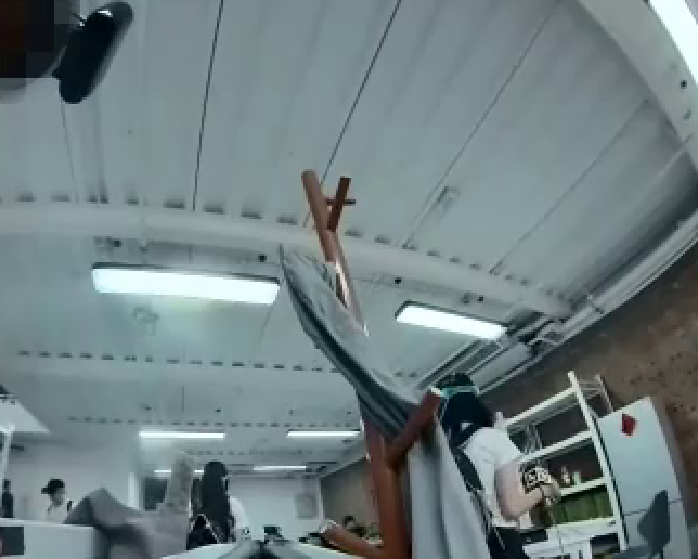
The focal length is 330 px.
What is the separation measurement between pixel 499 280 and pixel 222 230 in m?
2.457

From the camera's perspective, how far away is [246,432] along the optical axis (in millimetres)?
4195

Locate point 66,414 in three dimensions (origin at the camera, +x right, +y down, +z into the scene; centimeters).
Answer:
(-394.3, 172.5, 321.7)

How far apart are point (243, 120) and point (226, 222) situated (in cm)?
62.4

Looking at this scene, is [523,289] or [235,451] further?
[235,451]

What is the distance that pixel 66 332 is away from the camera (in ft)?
7.584

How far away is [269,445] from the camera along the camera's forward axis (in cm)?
450.2

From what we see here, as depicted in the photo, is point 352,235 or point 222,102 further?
point 352,235

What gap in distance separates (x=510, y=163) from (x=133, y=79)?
7.311ft

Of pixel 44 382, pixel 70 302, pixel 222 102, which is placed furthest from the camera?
pixel 44 382

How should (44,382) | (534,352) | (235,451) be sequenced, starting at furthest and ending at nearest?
(235,451) → (534,352) → (44,382)

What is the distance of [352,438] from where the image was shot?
4965 mm

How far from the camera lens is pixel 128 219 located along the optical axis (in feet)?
5.547

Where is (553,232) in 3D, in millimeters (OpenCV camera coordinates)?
(1747, -456, 2790)

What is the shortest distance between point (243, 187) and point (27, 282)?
6.213ft

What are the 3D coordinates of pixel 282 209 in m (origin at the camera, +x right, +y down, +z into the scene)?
(-0.409, -0.461, 2.122)

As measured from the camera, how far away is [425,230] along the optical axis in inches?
99.70

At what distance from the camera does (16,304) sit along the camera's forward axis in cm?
190.5

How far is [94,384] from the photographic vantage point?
9.517 ft

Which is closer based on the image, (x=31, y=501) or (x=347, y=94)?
(x=347, y=94)

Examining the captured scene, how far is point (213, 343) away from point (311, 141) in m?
2.112

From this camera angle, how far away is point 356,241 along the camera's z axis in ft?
7.961

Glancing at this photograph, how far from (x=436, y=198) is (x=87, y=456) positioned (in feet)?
18.825
